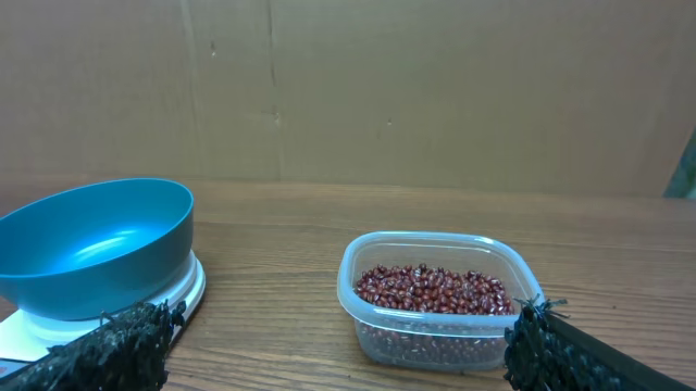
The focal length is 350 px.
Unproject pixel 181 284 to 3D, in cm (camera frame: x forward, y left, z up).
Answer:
(32.9, 15.4, -8.5)

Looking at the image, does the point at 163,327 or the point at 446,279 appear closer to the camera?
the point at 163,327

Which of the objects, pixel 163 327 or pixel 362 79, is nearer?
pixel 163 327

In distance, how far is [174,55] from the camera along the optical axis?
57.8 centimetres

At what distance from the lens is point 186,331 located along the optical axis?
0.328 metres

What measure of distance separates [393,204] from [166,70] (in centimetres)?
44.0

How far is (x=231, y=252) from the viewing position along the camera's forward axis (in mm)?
446

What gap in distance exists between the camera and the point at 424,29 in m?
0.525

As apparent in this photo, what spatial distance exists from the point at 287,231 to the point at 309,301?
143 millimetres

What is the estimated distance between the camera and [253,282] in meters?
0.393

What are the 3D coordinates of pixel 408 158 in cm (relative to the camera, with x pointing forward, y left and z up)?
(60.9, -10.9, 6.1)

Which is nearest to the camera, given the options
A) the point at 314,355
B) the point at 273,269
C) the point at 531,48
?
the point at 314,355

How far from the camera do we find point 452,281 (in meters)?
0.325

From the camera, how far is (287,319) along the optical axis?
0.342 metres

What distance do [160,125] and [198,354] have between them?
1.532 ft

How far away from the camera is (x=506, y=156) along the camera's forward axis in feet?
1.935

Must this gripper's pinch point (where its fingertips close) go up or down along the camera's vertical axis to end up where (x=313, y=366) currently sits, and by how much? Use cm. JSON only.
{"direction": "down", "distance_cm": 11.1}

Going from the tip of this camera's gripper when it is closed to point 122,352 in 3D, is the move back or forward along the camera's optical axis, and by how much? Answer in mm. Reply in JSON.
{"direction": "back", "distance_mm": 21}

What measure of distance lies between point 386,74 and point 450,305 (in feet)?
1.270

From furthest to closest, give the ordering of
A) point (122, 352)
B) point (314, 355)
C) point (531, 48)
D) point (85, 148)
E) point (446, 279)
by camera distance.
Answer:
point (85, 148)
point (531, 48)
point (446, 279)
point (314, 355)
point (122, 352)

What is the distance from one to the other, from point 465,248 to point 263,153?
413mm

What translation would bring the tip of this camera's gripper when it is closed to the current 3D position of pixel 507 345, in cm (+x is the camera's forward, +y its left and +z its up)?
(16.6, -12.1, -7.9)

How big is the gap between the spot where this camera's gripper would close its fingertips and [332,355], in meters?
0.235

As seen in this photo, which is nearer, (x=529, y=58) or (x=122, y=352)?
(x=122, y=352)

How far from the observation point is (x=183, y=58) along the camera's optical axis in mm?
578

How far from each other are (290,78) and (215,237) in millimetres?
279

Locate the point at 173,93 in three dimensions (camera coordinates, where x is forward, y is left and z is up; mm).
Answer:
(605, 296, 172)
